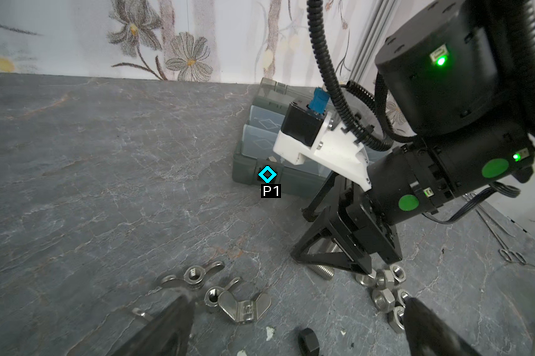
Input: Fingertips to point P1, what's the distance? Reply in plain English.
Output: 0.217 m in a straight line.
